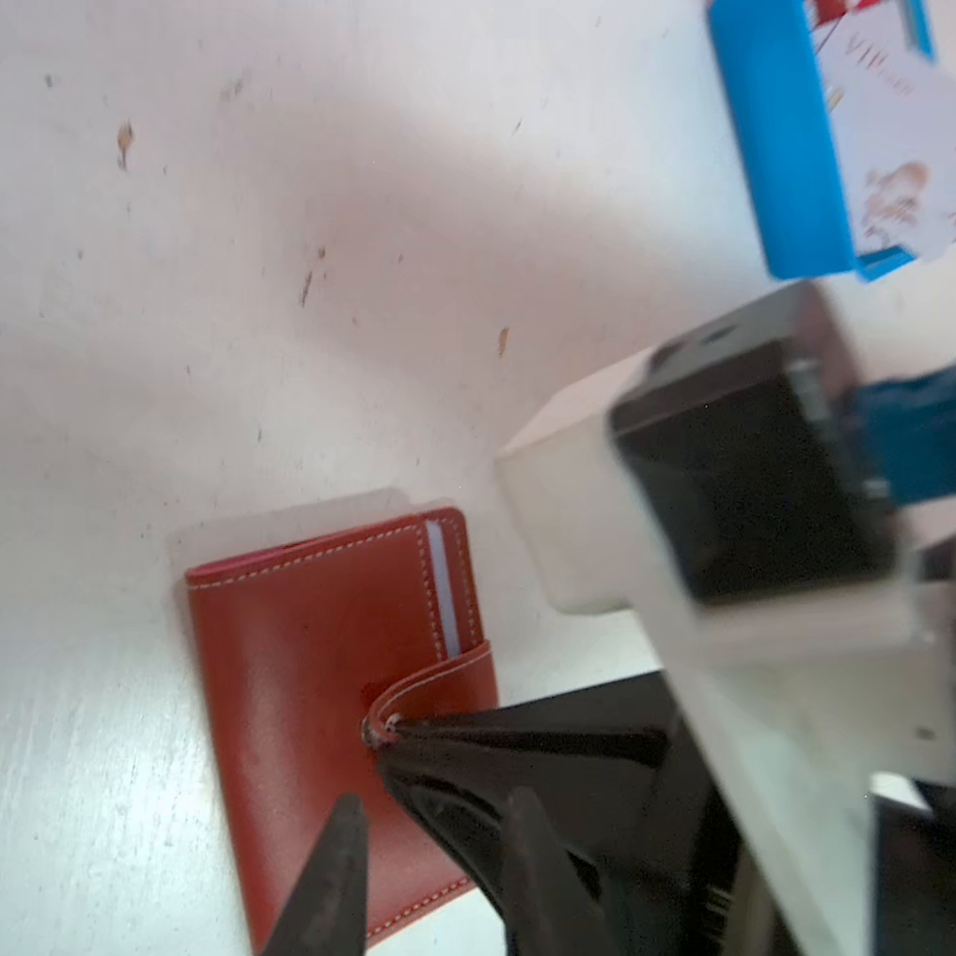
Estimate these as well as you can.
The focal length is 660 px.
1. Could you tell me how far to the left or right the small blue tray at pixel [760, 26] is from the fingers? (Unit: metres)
Right 0.128 metres
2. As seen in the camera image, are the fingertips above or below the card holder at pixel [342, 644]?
Below
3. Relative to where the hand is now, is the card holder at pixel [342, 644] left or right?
Left
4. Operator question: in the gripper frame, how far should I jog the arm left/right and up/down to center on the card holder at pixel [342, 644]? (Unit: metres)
Left 0.025 metres / down 0.039 metres
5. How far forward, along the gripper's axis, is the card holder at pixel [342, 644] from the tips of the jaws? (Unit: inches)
3.3 inches
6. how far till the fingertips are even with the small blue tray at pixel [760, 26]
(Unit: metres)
0.234 metres
